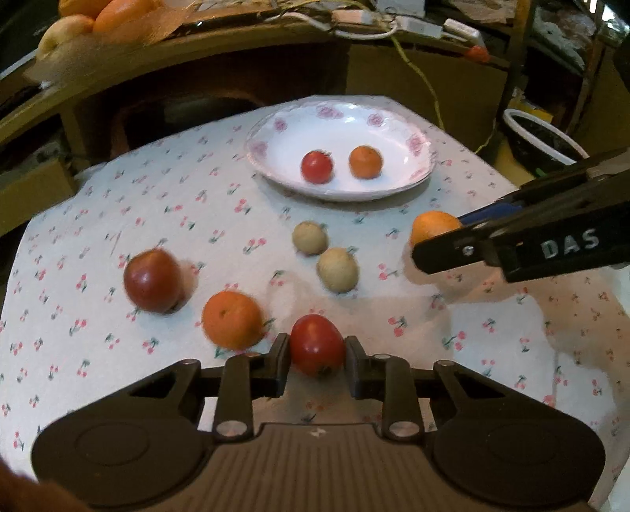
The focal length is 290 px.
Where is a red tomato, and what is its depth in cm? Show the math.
Location: (317, 345)
Edges: (307, 314), (324, 374)
Apparent size = √((324 − 307)² + (374 − 314)²) = 62 px
Real size ≈ 3.1 cm
Depth = focal length × real size ÷ apparent size = 290 × 3.1 ÷ 62 = 14.5 cm
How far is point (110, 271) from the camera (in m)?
0.192
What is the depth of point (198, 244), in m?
0.212
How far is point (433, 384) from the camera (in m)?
0.089
